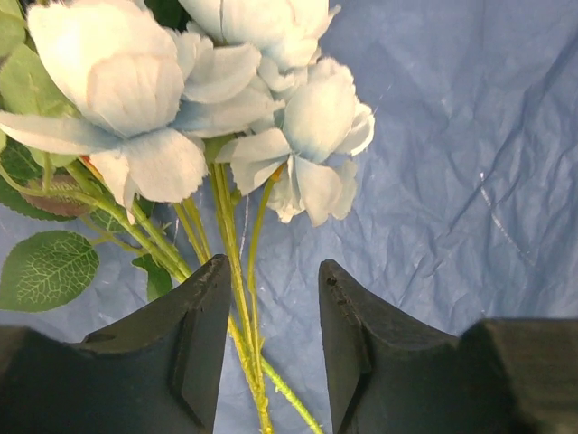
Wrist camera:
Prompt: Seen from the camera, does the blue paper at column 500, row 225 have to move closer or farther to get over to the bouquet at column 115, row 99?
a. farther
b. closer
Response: b. closer

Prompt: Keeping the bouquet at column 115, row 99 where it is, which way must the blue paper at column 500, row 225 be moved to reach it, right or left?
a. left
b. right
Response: a. left

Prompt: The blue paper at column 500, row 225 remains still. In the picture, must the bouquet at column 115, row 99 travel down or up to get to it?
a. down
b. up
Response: a. down

